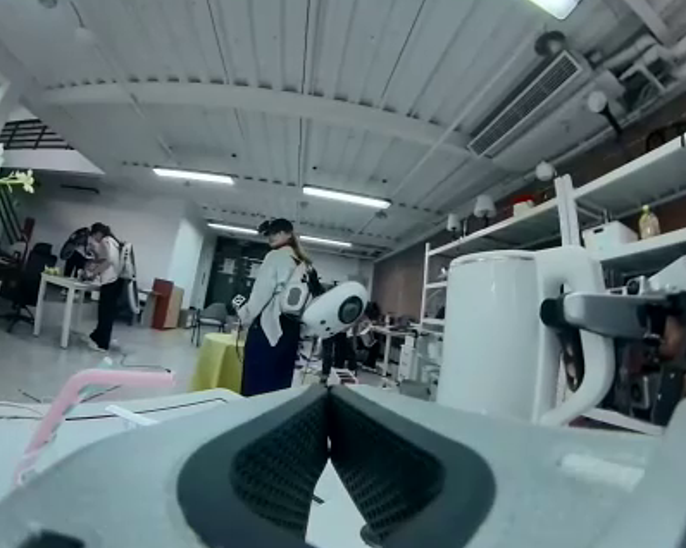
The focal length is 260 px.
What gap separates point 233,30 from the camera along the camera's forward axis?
1.449 m

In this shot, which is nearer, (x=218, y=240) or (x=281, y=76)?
(x=281, y=76)

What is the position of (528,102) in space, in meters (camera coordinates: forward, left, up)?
(1.575, -1.488, 1.324)

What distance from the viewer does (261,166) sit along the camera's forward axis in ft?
11.915

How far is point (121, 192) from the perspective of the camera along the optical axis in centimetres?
417.6

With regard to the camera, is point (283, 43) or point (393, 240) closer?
point (283, 43)

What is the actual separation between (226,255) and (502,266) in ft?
16.841

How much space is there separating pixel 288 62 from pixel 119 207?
4775mm

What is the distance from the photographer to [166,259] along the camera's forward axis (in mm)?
4469

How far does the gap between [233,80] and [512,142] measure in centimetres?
275.6

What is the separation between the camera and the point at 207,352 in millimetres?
1690

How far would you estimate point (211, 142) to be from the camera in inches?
119.77

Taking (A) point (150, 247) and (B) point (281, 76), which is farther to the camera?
(A) point (150, 247)

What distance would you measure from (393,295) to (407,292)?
0.315 m

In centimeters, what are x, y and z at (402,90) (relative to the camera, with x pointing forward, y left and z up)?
(202.2, -56.1, 165.8)

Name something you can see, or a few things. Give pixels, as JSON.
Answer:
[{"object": "kettle", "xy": [500, 331]}]

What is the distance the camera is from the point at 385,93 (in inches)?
82.35

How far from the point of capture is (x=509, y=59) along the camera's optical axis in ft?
4.782
